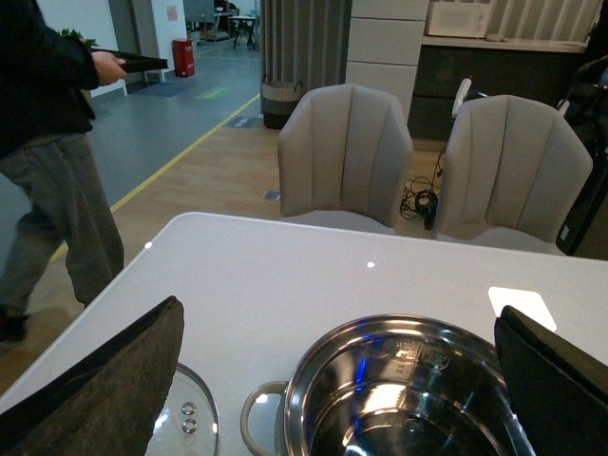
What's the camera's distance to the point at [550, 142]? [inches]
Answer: Around 51.3 in
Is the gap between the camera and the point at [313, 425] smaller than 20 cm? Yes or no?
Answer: No
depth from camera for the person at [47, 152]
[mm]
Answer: Around 1086 mm
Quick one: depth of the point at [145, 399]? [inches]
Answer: Around 3.2 in
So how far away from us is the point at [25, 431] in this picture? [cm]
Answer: Around 5.7 cm
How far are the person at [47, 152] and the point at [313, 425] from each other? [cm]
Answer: Around 112.5 cm
